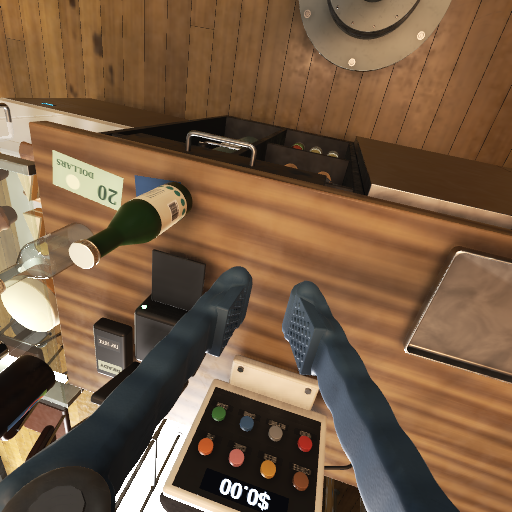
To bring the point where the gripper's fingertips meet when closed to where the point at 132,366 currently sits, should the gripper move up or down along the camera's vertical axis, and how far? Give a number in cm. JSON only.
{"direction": "down", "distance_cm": 18.6}

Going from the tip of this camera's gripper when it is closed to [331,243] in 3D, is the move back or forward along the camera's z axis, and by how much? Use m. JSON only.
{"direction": "forward", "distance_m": 0.339}

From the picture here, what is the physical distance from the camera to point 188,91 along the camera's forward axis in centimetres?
148.6

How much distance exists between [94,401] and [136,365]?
0.114 m

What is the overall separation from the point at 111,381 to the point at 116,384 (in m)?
0.012

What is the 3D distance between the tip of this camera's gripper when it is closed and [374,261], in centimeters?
38.1

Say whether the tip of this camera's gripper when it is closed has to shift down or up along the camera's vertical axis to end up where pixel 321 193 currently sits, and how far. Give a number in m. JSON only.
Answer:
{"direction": "up", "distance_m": 0.119}

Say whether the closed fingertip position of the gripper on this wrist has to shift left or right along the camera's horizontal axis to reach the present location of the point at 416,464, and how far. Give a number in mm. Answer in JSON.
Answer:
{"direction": "right", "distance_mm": 36}

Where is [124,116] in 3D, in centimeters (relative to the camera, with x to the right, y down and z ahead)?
(-52.0, -55.1, 126.5)

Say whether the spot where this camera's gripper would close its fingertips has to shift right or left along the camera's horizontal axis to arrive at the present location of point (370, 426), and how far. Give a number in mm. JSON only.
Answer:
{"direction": "right", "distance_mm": 28}

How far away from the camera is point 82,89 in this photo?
5.264 ft

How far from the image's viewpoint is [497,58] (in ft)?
3.851

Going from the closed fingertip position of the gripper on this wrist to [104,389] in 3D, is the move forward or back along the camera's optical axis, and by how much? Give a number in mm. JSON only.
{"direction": "forward", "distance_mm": 351}

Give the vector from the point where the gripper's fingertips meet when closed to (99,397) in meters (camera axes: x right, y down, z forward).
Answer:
(-0.254, 0.200, 0.332)

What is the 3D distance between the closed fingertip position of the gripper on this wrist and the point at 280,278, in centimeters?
39.2

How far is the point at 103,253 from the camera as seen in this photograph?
363 mm

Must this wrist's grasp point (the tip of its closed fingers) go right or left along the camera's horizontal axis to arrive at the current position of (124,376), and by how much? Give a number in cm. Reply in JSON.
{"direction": "left", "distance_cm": 24.2}

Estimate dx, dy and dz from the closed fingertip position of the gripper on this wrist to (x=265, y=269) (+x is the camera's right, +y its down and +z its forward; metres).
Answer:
(0.010, -0.001, 0.389)

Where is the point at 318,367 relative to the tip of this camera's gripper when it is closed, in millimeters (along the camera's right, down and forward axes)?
(20, 23, -38)

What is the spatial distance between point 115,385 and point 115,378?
2.1cm
